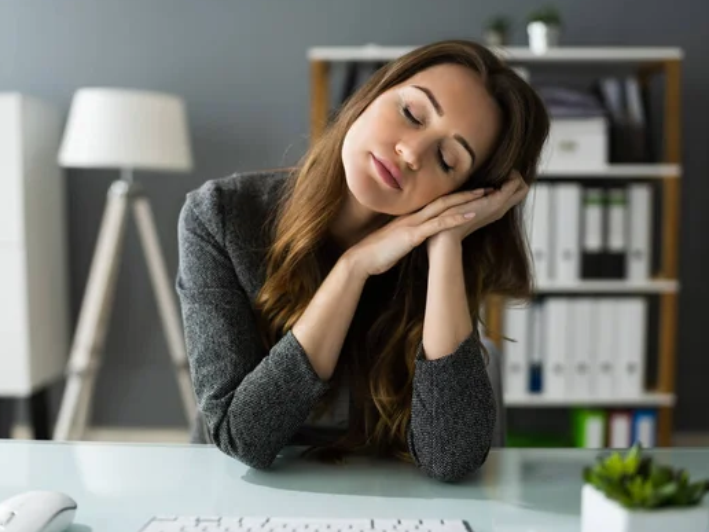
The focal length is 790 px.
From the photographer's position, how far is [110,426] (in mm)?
3179

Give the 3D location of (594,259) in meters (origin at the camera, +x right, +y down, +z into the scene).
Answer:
(0.91, -0.03, 3.04)

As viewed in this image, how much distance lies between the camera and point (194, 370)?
1112mm

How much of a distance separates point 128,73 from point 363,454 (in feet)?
7.97

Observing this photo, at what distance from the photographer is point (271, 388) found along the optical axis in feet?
3.40

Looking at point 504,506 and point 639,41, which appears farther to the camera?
point 639,41

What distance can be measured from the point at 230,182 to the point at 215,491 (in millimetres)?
570

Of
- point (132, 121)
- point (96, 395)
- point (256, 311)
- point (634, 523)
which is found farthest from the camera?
point (96, 395)

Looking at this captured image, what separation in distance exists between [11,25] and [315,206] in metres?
2.44

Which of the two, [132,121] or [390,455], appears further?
[132,121]

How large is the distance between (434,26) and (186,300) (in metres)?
2.21

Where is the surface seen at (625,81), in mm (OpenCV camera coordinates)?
(945, -642, 2789)

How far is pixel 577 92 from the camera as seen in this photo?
275cm

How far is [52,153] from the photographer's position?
2.98m

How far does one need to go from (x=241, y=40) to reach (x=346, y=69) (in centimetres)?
46

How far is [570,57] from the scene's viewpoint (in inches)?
106

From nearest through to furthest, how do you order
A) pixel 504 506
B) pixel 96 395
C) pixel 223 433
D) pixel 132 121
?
1. pixel 504 506
2. pixel 223 433
3. pixel 132 121
4. pixel 96 395

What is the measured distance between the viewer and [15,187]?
8.85 feet

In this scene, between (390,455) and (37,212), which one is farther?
(37,212)

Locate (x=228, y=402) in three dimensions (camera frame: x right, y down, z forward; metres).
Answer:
(-0.17, 0.18, 1.06)

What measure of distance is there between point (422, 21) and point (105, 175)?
4.53 feet

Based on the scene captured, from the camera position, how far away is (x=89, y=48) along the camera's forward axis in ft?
10.1

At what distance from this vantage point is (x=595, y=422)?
282 centimetres
